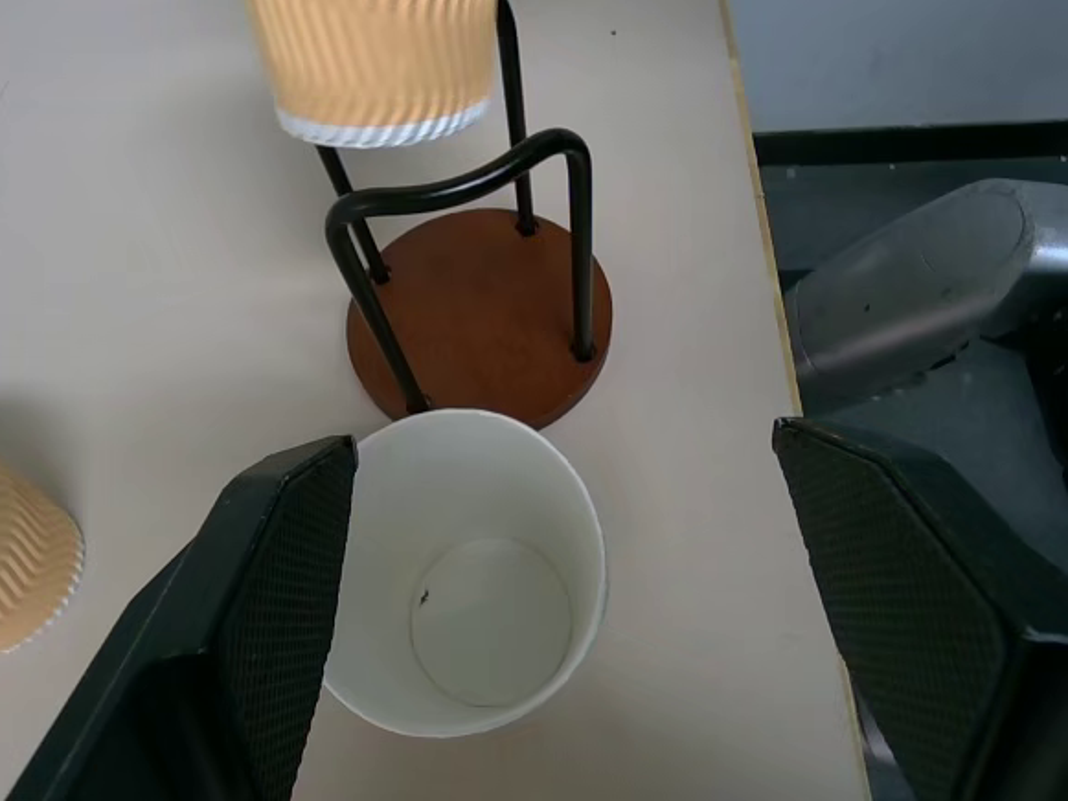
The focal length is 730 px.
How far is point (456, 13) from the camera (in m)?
0.168
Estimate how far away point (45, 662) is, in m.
0.248
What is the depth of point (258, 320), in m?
0.300
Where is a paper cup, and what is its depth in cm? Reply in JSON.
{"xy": [473, 579], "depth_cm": 23.8}
